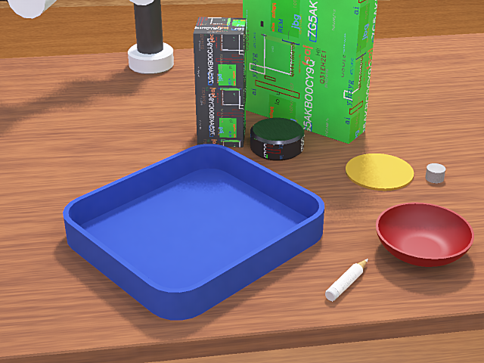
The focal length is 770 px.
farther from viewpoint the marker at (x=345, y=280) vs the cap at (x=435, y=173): the cap
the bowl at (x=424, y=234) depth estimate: 101.9 cm
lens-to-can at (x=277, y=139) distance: 117.4 cm
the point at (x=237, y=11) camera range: 429.4 cm
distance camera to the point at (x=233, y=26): 115.1 cm
